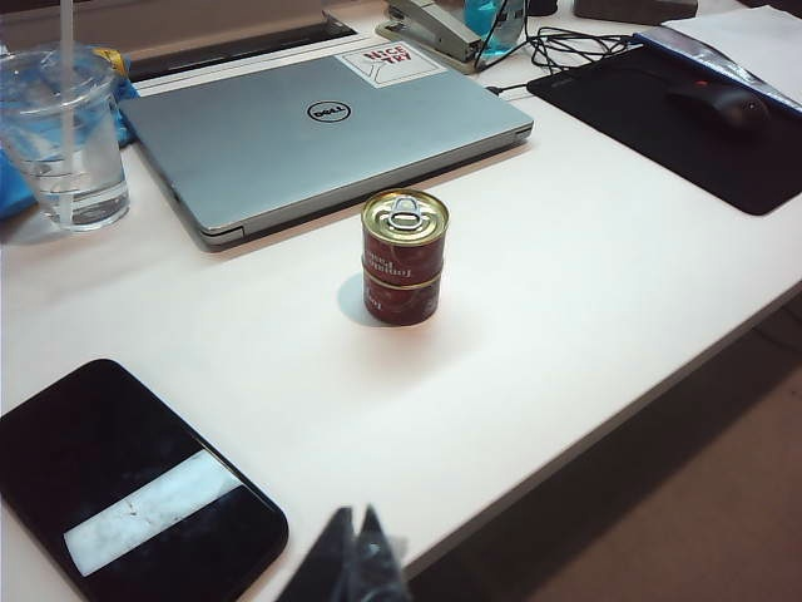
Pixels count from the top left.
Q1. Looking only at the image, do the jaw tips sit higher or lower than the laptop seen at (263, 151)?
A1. Lower.

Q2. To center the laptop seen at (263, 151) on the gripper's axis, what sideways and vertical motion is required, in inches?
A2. left: 4.8 and down: 1.7

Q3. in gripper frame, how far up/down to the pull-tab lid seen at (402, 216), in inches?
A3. down: 1.7

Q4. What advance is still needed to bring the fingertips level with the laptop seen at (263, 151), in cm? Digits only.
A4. 42.1

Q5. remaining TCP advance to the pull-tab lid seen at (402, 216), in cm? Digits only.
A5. 26.7

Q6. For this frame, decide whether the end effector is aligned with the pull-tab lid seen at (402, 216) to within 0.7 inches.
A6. No.

